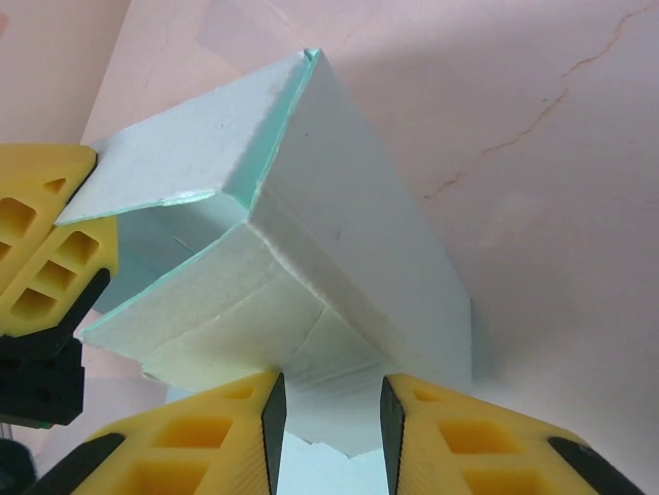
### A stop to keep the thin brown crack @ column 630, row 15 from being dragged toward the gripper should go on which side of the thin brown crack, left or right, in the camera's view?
left

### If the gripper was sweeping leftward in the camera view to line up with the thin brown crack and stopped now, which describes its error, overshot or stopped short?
overshot

